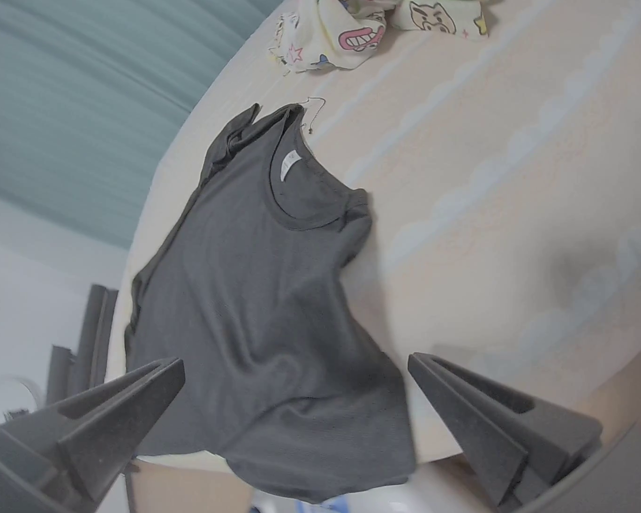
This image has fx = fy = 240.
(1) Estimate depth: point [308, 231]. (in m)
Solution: around 0.187 m
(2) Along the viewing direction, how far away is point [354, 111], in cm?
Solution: around 20.3 cm
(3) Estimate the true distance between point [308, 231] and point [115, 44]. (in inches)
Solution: around 70.2 in
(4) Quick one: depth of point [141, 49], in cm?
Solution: around 88.7 cm
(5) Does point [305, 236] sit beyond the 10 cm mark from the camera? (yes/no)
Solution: yes
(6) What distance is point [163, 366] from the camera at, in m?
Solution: around 0.076 m
